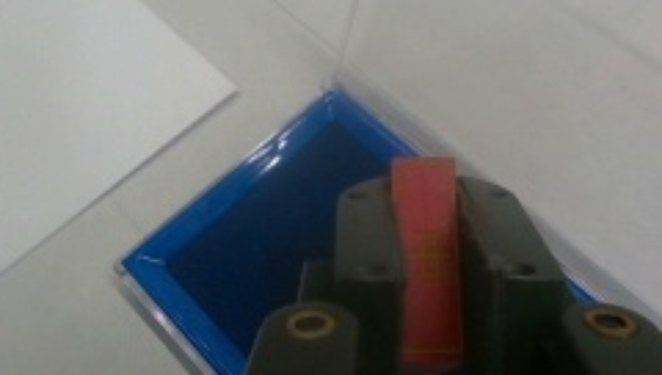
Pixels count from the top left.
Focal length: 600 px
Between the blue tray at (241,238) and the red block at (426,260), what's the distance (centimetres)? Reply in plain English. About 8.4 cm, straight-line.
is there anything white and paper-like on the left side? yes
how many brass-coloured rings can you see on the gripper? two
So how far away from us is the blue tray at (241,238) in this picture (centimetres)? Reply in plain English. Roughly 16.9 cm.
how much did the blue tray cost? Can't tell the tray's price from a photo.
